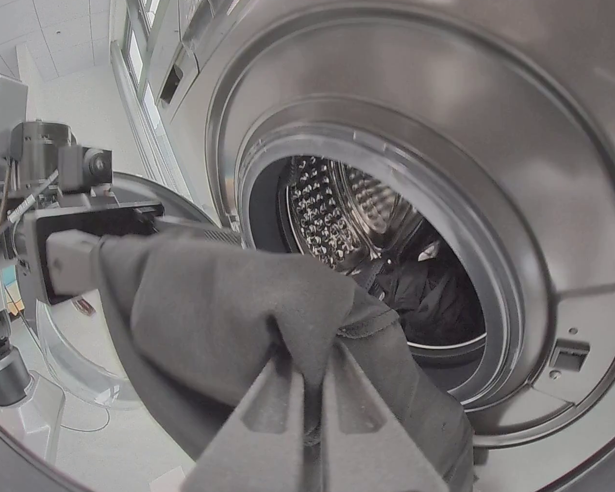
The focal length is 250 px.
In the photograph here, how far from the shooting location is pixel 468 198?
112mm

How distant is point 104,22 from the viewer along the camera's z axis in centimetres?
167.3

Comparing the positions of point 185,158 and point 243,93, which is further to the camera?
point 185,158

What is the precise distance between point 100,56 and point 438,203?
4.32 metres

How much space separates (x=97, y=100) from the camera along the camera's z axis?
7.852 feet

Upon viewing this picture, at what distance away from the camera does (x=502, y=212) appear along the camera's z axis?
4.10 inches

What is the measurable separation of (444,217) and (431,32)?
0.09 metres

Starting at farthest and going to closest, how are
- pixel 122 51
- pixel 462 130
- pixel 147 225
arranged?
pixel 122 51
pixel 147 225
pixel 462 130

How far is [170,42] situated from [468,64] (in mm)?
317

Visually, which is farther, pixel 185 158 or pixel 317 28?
pixel 185 158

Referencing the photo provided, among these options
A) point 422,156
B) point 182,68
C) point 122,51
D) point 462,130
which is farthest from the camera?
point 122,51

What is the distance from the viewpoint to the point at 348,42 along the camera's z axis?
0.344 feet

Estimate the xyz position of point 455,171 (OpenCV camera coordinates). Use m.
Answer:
(0.074, -0.035, 0.111)

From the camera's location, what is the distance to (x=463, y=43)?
69mm

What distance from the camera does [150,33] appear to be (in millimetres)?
1536

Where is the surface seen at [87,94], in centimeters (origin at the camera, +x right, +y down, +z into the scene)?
(-300.5, -189.6, 228.9)

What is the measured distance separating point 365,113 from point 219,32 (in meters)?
0.15

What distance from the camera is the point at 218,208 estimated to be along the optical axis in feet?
1.20

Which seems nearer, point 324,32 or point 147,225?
point 324,32

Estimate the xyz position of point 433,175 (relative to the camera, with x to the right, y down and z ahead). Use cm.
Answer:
(6.5, -3.5, 11.8)

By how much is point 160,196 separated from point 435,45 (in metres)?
0.36

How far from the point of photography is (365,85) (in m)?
0.12

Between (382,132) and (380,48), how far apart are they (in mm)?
45
